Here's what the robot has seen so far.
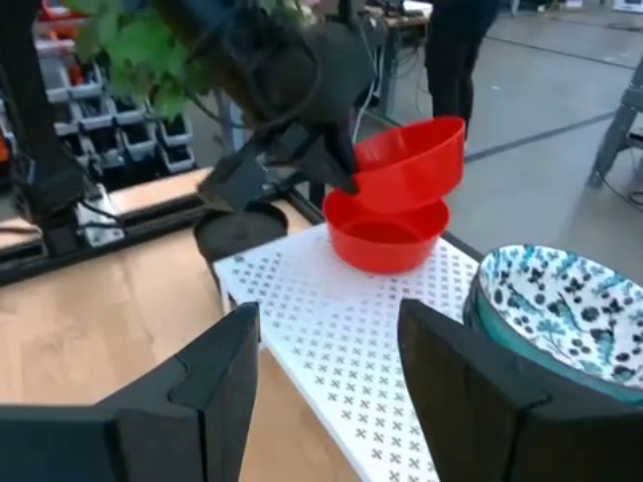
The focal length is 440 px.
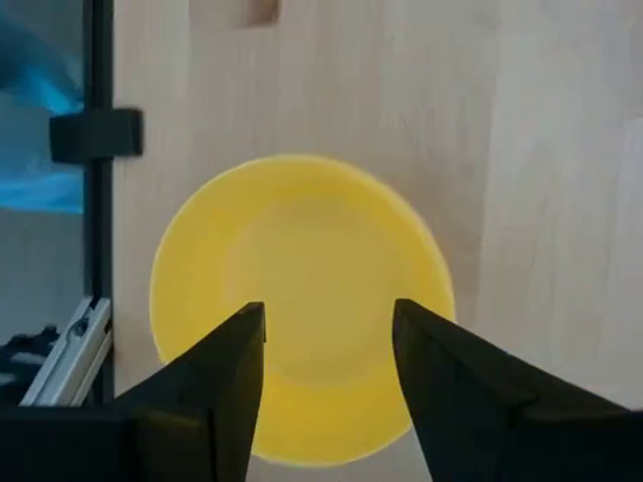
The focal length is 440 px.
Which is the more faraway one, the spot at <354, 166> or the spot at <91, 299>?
spot at <91, 299>
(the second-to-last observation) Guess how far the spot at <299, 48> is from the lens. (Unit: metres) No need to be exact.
0.26
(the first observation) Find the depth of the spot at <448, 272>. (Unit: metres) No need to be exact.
0.42
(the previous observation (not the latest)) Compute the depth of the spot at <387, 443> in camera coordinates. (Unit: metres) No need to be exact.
0.28
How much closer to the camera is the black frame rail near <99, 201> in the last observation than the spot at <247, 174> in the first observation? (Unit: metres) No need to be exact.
0.06
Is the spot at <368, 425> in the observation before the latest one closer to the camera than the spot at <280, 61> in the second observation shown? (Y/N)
N
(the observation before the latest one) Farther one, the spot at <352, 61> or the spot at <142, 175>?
spot at <142, 175>
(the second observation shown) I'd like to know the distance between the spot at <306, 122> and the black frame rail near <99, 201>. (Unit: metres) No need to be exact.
0.12
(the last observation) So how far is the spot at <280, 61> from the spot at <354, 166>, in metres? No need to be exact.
0.06
